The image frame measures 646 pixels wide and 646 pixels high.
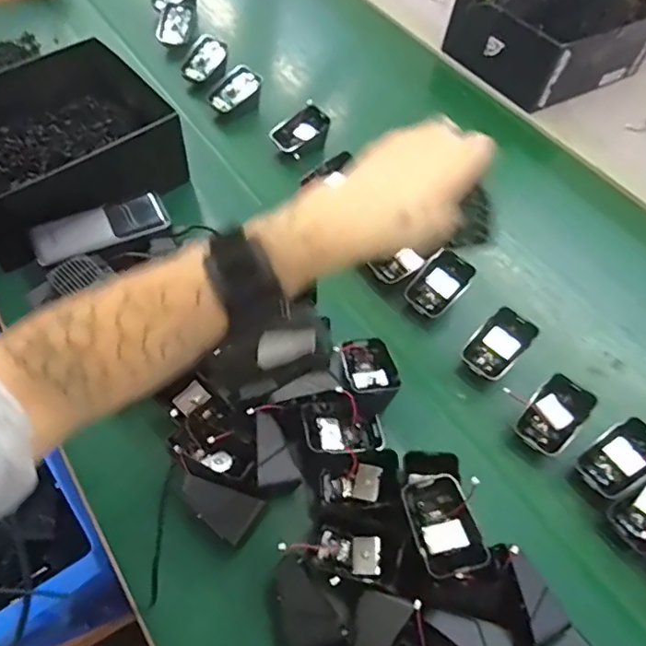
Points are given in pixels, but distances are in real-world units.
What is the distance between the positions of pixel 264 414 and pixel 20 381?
0.639ft

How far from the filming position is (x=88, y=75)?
26.04 inches

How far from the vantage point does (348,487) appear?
1.420 feet

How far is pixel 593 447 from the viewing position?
1.550ft

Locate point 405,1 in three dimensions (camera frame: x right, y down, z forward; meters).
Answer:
(0.137, -0.543, 0.992)

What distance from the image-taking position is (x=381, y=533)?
40.7 centimetres

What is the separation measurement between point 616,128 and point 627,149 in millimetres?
50

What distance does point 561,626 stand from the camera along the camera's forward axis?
370 mm

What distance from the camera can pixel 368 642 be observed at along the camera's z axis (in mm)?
350

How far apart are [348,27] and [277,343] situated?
1.255m

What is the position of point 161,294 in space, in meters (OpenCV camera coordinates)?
(-0.090, -0.015, 0.302)

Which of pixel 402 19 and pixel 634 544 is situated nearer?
pixel 634 544

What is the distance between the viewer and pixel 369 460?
439 mm

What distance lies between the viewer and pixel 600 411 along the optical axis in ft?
1.563

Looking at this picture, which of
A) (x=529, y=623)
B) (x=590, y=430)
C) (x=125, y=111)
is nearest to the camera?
(x=529, y=623)

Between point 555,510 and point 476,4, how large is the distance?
2.191 feet

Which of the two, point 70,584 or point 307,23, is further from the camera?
point 307,23

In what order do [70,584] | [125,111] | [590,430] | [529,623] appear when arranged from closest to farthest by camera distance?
[529,623] < [70,584] < [590,430] < [125,111]

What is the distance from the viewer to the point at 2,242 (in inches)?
21.02

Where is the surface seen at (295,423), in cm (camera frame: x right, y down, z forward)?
(-2.4, 8.6, 45.5)

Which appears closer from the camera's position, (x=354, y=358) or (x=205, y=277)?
(x=205, y=277)

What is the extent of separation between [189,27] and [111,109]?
0.856ft

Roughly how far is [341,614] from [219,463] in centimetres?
14.4
